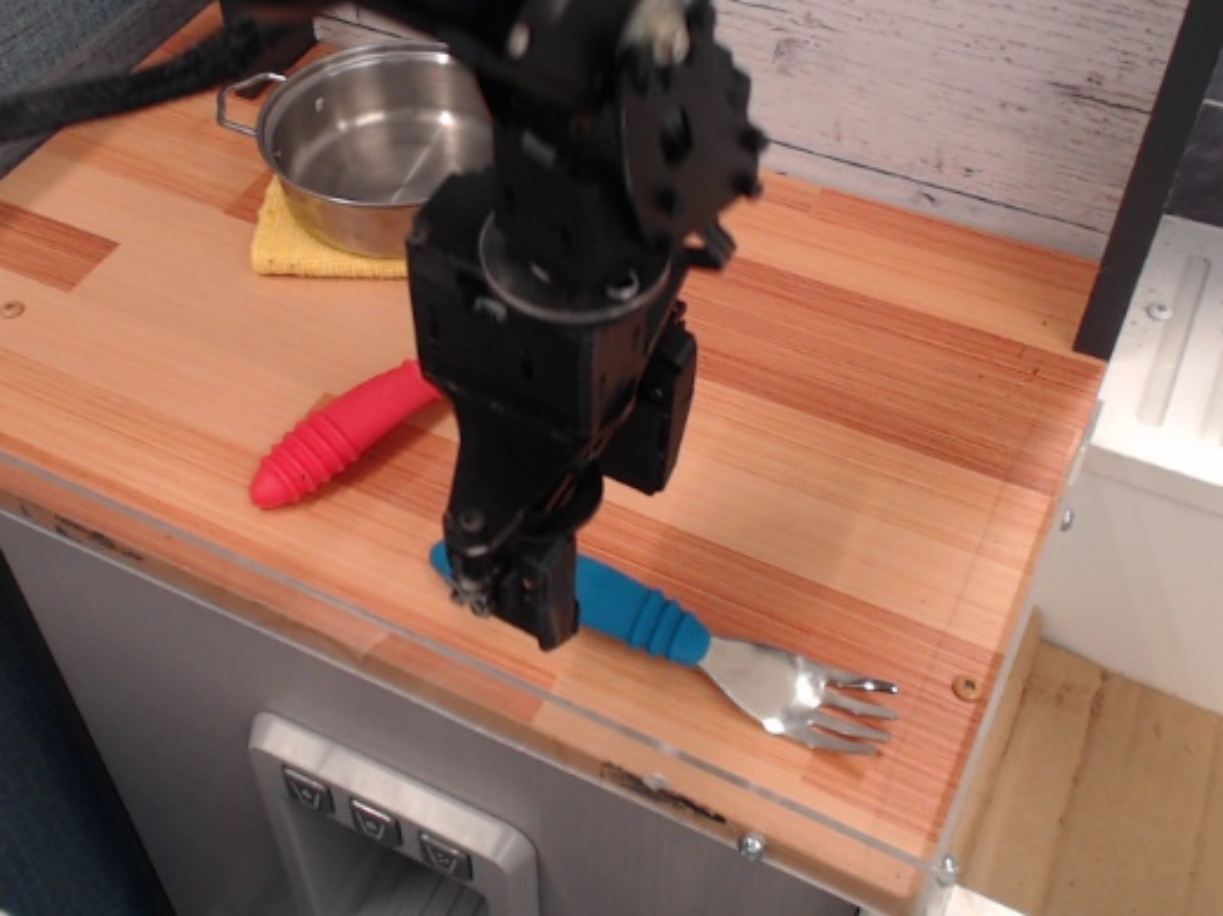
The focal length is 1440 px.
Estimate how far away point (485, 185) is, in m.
0.31
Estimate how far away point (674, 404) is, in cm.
36.5
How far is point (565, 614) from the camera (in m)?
0.35
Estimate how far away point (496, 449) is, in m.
0.32
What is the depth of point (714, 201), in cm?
28.4
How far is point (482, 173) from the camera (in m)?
0.32
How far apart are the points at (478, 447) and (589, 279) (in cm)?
5.6
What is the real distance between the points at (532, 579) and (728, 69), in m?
0.12
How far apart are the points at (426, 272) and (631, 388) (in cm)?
5.7
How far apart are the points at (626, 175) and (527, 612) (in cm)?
14.0
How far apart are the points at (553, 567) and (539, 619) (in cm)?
2.3
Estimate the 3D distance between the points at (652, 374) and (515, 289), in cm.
8.1
